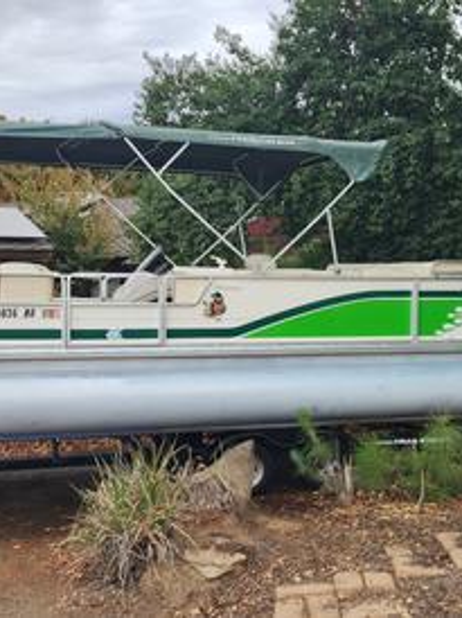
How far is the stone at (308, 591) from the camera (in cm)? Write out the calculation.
Edges: (275, 592), (334, 587)
Physical size ~ 31.6 cm
Size in pixels = sqrt((334 - 275)**2 + (592 - 587)**2) = 59 px
Focal length ~ 950 px
Distance = focal length * physical size / size in pixels = 950 * 31.6 / 59 = 508.8 cm
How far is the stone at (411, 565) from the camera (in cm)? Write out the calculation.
Edges: (393, 570), (445, 570)
Physical size ~ 29.1 cm
Size in pixels = 445 - 393 = 52 px
Distance = focal length * physical size / size in pixels = 950 * 29.1 / 52 = 531.6 cm
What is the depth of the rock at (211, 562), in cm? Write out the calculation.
Edges: (185, 560), (246, 555)
Physical size ~ 34.9 cm
Size in pixels = sqrt((246 - 185)**2 + (560 - 555)**2) = 61 px
Distance = focal length * physical size / size in pixels = 950 * 34.9 / 61 = 543.5 cm
